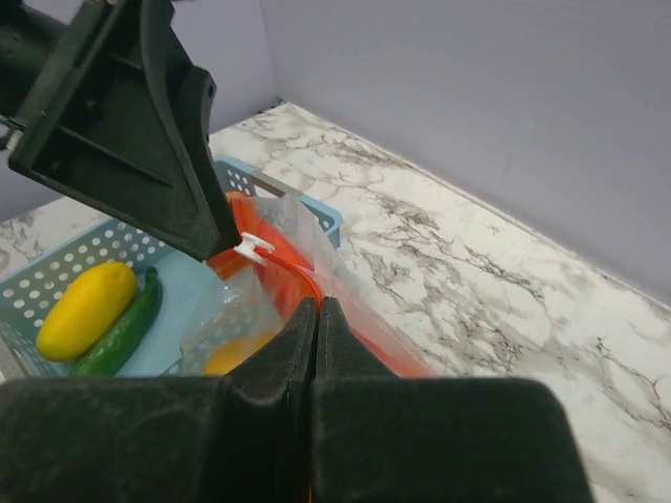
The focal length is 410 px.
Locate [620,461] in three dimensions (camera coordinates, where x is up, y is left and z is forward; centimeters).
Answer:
(-16.0, -21.7, 31.3)

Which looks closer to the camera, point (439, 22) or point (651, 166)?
point (651, 166)

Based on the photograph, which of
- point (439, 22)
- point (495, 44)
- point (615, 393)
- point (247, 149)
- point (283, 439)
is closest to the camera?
point (283, 439)

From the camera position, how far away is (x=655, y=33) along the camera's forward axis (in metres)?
0.322

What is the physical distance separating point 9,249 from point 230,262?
53.1 centimetres

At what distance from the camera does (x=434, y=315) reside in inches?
16.60

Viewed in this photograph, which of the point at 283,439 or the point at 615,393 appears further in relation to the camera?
the point at 615,393

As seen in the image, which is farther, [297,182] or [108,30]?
[297,182]

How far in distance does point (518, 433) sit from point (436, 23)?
0.531 metres

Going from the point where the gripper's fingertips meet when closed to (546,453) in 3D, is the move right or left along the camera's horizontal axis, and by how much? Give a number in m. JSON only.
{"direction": "right", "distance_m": 0.022}

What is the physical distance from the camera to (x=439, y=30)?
0.474 m

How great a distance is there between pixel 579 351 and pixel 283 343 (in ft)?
1.228

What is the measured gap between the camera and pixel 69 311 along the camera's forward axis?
1.249 ft

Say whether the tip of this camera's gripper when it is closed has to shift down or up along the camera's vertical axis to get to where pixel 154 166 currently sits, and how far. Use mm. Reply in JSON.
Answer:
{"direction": "up", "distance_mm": 58}

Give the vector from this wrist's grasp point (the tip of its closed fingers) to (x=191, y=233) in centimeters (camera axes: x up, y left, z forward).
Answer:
(2.9, 5.9, 3.2)

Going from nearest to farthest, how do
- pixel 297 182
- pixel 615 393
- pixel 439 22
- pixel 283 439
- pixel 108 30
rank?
pixel 283 439, pixel 108 30, pixel 615 393, pixel 439 22, pixel 297 182

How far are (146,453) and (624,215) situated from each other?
0.489 m

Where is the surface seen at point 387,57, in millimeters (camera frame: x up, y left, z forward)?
(268, -67, 559)

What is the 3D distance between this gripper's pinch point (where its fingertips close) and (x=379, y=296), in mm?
301

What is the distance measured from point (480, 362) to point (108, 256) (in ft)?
1.321

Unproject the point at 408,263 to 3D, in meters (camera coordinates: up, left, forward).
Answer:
(-0.011, -0.081, 0.474)

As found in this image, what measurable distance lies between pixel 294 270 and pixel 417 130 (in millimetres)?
476

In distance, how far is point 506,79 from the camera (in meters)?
0.439

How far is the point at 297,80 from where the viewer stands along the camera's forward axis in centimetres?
76.0

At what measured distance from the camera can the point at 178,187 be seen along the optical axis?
18.1cm

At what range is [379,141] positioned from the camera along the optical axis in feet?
2.159

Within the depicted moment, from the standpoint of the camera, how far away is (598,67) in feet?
1.196
